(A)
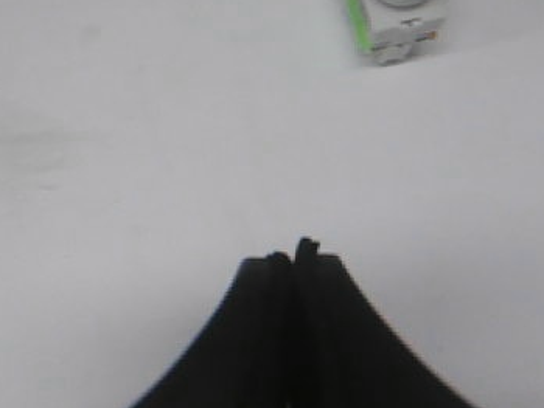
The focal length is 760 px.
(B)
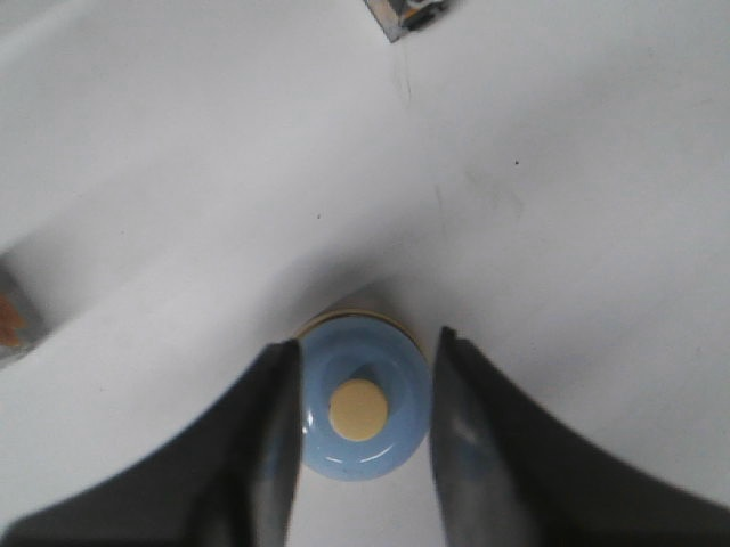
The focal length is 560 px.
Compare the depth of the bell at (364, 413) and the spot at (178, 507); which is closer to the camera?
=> the spot at (178, 507)
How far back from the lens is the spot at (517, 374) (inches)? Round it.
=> 9 in
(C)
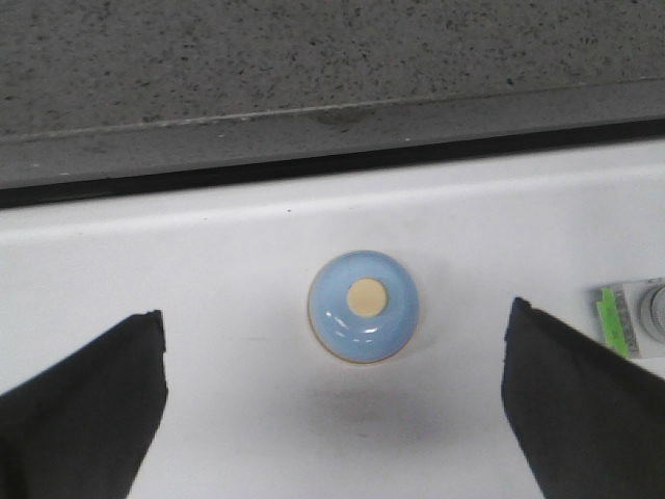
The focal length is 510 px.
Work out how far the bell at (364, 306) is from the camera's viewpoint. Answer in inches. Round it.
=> 10 in
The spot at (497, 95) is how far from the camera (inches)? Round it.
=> 9 in
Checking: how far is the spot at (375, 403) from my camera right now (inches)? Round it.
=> 11 in
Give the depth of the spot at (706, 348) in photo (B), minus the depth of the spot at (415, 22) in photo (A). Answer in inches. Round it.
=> -2 in
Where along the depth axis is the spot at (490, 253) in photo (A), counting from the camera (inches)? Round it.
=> 12 in
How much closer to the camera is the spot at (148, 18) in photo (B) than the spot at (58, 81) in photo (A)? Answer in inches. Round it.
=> 3 in
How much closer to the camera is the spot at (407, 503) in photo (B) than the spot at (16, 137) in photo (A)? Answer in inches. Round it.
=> 3 in
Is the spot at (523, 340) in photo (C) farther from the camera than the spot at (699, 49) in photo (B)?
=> no
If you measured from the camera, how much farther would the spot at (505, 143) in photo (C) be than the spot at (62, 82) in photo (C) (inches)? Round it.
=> 4 in
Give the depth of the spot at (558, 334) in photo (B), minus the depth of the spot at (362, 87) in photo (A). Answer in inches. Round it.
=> -4 in
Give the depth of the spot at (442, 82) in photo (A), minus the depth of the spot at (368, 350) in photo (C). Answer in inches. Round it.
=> 3 in
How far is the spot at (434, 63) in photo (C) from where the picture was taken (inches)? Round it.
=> 9 in
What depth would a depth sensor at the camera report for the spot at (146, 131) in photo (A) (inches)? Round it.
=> 12 in
